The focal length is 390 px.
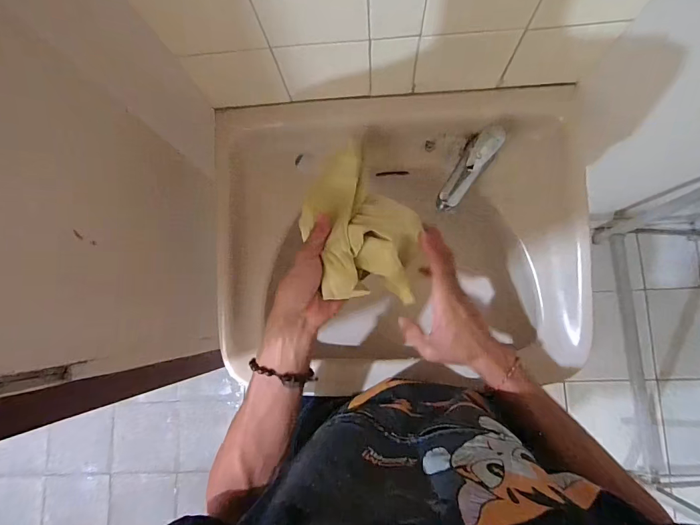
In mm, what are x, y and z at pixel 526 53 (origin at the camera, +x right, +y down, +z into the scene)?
(205, -242, 450)

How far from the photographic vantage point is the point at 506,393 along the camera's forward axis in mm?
433

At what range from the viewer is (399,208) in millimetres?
464

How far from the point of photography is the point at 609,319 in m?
1.376

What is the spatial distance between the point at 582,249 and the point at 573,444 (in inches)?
9.39

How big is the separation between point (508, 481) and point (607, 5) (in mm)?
445

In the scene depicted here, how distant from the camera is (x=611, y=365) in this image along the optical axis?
1.365 m

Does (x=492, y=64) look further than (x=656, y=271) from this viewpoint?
No

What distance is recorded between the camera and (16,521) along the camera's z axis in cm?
160.4

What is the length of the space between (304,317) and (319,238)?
8.4 cm

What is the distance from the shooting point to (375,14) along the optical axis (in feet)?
1.245

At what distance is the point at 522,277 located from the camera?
21.78 inches

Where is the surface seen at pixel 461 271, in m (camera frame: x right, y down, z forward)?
(0.191, 0.015, 0.663)

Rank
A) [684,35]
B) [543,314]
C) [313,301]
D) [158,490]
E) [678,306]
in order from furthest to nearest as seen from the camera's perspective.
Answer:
[158,490] → [678,306] → [684,35] → [543,314] → [313,301]

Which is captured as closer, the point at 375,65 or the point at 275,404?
the point at 275,404

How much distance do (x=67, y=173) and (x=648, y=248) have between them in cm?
166.3

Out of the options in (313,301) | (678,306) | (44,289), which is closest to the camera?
(313,301)

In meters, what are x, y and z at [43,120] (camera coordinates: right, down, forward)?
(-0.331, -0.153, 0.418)

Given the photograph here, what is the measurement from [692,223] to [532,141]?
50.38 inches

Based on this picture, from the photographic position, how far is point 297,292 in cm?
39.8

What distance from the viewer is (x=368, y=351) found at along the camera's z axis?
2.033 feet

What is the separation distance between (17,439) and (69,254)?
63.22 inches

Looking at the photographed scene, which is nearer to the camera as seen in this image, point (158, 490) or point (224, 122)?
point (224, 122)
